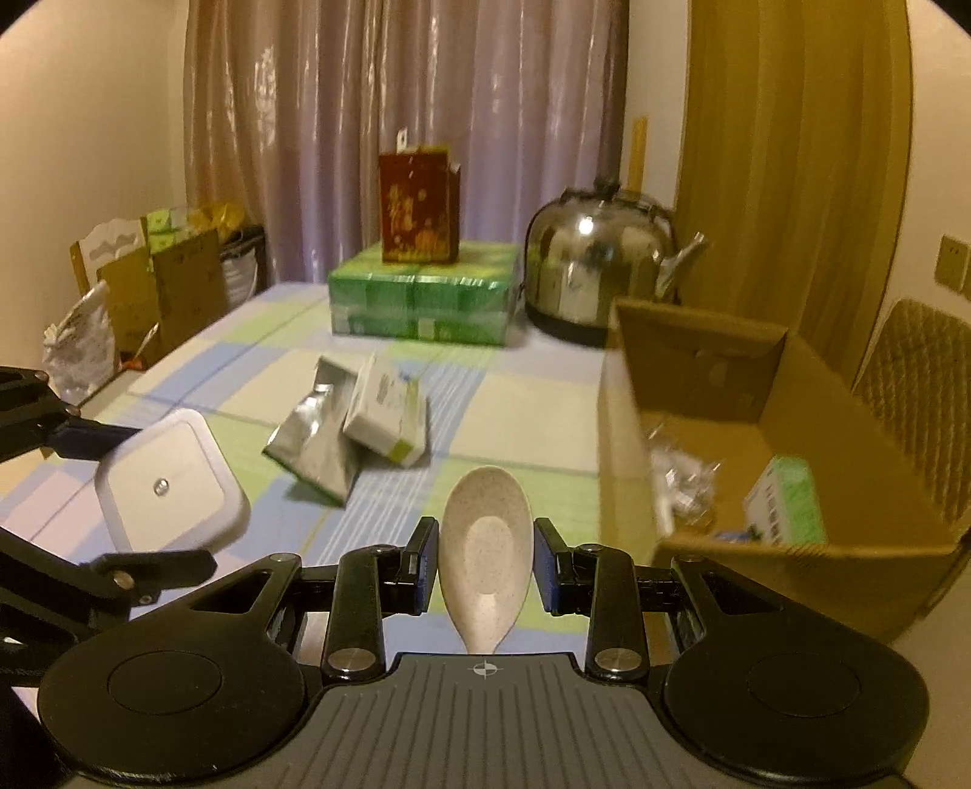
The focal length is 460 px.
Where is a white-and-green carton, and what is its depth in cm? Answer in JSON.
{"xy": [388, 413], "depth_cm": 40.5}
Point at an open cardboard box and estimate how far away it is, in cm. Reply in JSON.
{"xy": [697, 377], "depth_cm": 45.8}
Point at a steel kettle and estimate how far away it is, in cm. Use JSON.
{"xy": [598, 263], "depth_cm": 60.1}
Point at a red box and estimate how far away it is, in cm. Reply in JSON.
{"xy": [419, 206], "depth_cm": 57.8}
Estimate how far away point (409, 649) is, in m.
0.255
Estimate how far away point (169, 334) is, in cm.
109.4
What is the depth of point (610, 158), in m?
1.287
